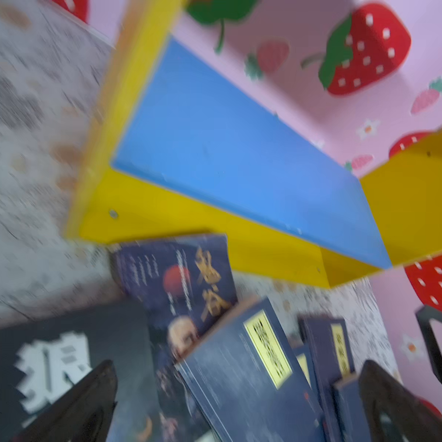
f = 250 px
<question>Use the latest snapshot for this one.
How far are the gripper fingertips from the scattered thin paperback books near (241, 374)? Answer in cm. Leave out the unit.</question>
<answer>23.0</answer>
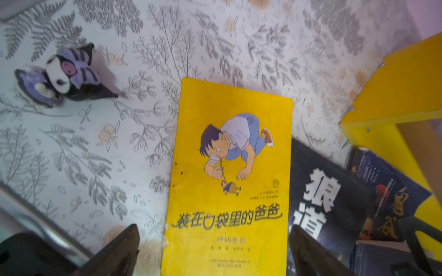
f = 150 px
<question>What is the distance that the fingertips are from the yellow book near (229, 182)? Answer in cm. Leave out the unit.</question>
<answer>9.4</answer>
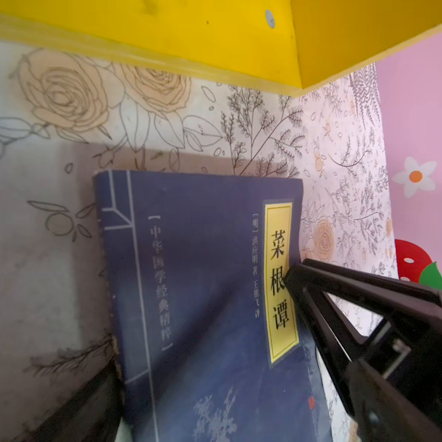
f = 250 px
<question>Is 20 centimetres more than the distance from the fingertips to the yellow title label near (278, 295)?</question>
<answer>Yes.</answer>
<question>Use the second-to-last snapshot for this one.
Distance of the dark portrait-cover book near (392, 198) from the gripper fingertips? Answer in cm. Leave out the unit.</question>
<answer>35.9</answer>
